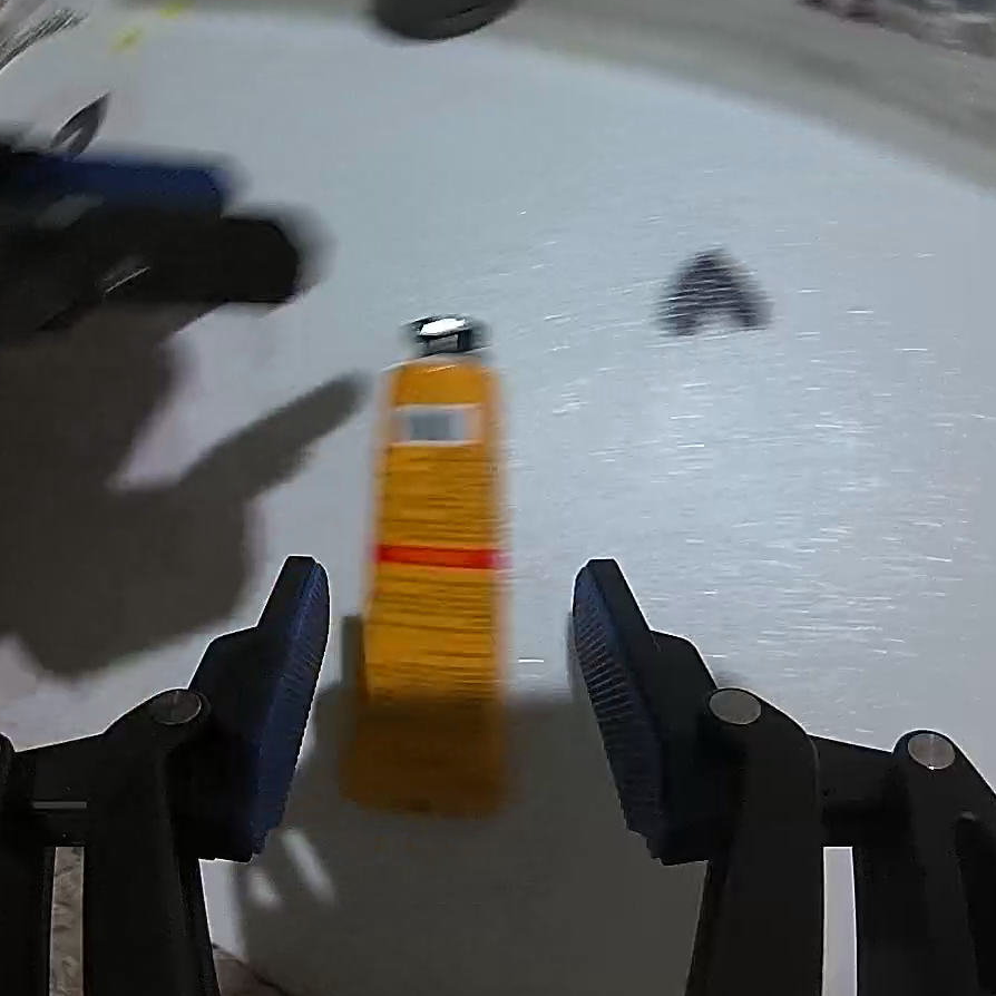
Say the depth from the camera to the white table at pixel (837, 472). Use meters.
About 0.139 m
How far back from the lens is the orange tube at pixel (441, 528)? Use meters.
About 0.154 m
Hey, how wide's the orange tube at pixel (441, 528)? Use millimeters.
About 31 mm
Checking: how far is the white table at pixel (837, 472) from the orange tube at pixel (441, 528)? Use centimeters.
About 9.2 cm
